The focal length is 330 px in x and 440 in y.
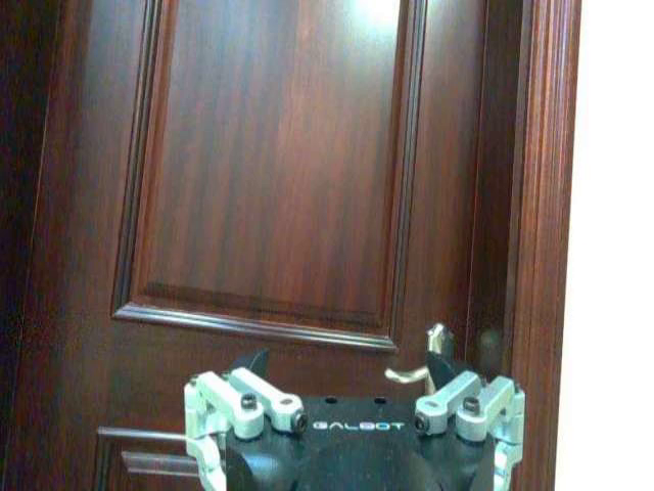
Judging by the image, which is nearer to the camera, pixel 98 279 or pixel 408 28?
pixel 98 279

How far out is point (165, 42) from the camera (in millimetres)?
493

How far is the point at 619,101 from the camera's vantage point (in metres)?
0.488

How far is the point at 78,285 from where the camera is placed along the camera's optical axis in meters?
0.456

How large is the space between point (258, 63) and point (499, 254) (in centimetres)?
41.9

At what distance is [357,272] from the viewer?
51.9 centimetres

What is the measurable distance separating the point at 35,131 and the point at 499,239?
2.128 feet

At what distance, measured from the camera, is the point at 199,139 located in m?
0.495

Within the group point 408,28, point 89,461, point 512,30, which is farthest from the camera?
point 408,28

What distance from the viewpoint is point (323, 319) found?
1.665 feet

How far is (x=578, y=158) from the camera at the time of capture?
475 mm

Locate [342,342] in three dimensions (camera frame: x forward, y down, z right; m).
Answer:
(0.501, 0.110, 0.016)

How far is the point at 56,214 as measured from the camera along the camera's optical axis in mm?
456

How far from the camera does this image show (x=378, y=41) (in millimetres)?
543

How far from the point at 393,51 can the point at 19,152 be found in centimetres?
53.6

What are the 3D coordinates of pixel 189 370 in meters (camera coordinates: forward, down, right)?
(0.470, 0.134, -0.203)

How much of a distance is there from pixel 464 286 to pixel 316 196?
26.2 cm

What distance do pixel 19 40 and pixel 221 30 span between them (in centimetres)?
24.4

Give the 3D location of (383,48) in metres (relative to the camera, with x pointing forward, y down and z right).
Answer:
(0.543, -0.241, 0.084)

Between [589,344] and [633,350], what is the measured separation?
66 millimetres

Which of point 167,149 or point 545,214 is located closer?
point 545,214

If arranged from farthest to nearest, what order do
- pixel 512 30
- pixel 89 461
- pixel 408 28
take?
pixel 408 28
pixel 512 30
pixel 89 461

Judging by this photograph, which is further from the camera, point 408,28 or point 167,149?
point 408,28
